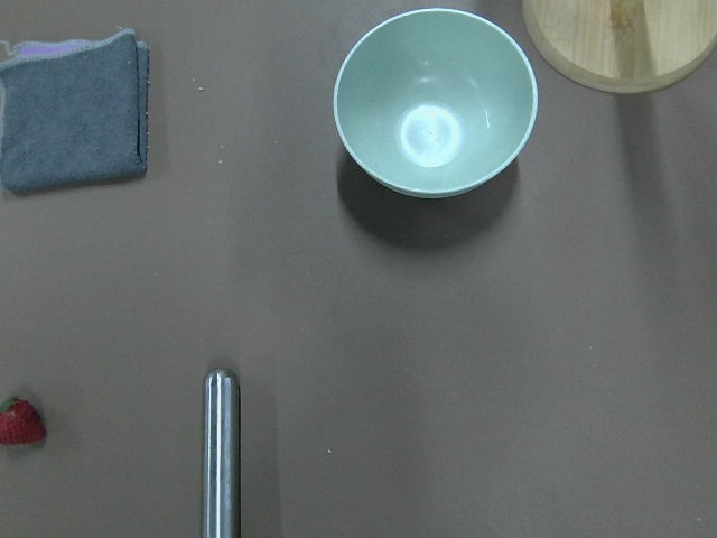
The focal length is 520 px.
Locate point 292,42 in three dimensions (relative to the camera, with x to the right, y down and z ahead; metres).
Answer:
(-0.055, -0.184, 0.424)

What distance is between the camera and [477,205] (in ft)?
1.253

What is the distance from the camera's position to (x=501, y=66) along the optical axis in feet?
1.176

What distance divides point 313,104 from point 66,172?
0.659 ft

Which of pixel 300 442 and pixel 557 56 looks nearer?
pixel 300 442

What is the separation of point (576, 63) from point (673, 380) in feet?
0.775

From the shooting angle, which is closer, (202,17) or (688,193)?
(688,193)

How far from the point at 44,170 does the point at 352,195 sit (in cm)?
24.5

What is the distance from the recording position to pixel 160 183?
0.410 m

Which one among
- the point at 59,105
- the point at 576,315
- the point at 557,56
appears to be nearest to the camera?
the point at 576,315

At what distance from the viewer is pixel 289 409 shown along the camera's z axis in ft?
1.198

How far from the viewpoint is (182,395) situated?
14.74 inches

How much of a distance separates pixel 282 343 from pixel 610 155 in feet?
0.906

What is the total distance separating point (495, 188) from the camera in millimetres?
383

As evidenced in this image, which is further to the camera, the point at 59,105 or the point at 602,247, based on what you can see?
the point at 59,105

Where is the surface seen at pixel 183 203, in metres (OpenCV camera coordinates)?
(-0.138, -0.050, 0.405)

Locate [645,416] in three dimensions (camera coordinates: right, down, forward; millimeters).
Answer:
(189, 99, 342)

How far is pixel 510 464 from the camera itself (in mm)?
344

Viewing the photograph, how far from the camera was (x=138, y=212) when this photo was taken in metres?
0.406

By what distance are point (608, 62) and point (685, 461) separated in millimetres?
284

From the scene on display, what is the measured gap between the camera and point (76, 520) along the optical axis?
363 millimetres

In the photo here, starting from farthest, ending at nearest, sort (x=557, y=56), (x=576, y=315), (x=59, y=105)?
1. (x=59, y=105)
2. (x=557, y=56)
3. (x=576, y=315)

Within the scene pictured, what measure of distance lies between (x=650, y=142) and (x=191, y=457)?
0.401 m
